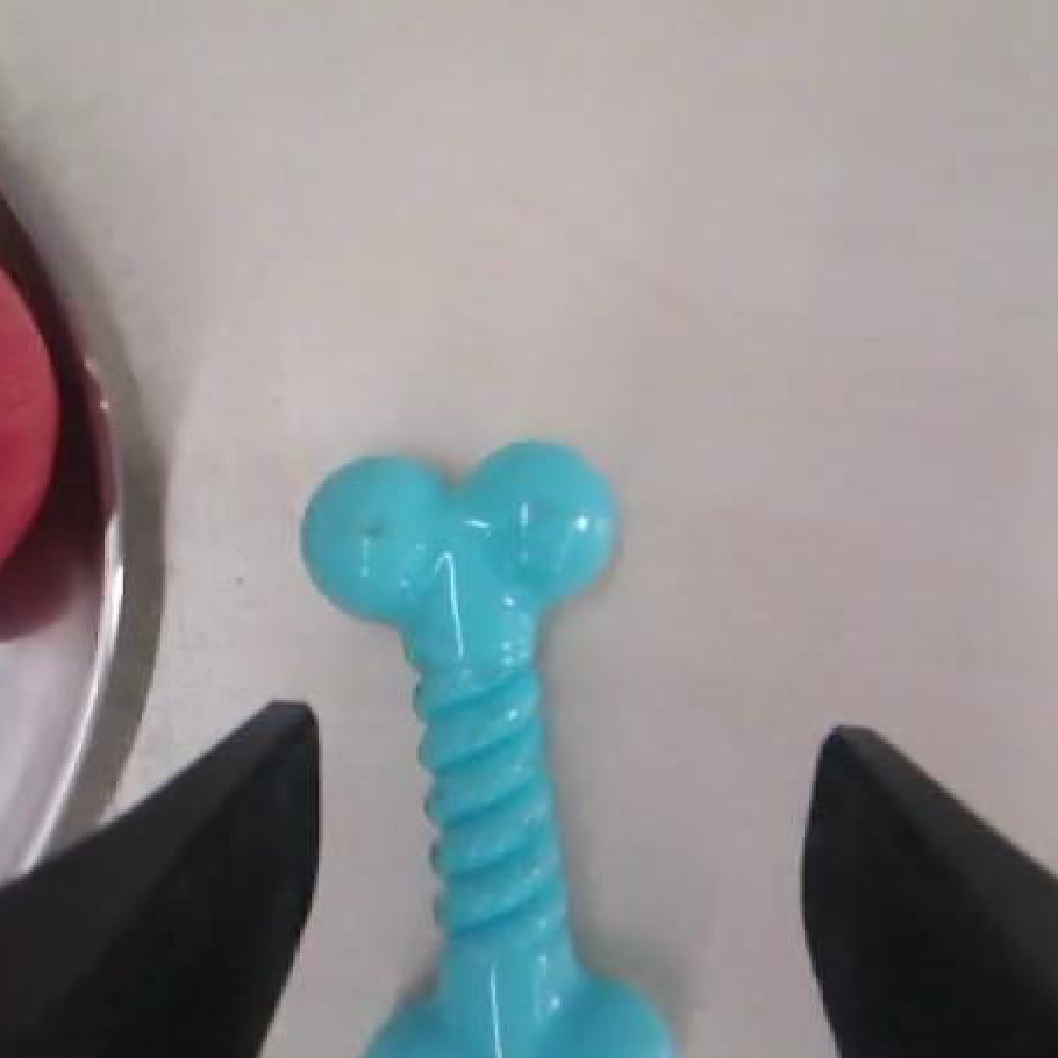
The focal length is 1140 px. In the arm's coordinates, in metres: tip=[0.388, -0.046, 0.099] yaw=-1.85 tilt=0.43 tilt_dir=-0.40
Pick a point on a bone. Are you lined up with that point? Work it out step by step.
Bone: at (480, 770)
Spot straight below the gripper: (512, 726)
Offset right in the picture ~ -0.005 m
Offset up in the picture ~ -0.009 m
Picture right, in the arm's axes = (cos(yaw), sin(yaw)) = (cos(-1.85), sin(-1.85)) = (-0.276, -0.961)
Picture up, in the arm's axes = (-sin(yaw), cos(yaw)) = (0.961, -0.276)
Move = offset right * picture right + offset up * picture up = -0.005 * (-0.276, -0.961) + (-0.009) * (0.961, -0.276) = (-0.007, 0.007) m
Goal = tip + move = (0.388, -0.046) + (-0.007, 0.007) = (0.381, -0.039) m
Length of the move = sqrt((-0.007)**2 + 0.007**2) = 0.010 m
Lined up (within 0.02 m)? 0.010 < 0.02, so yes
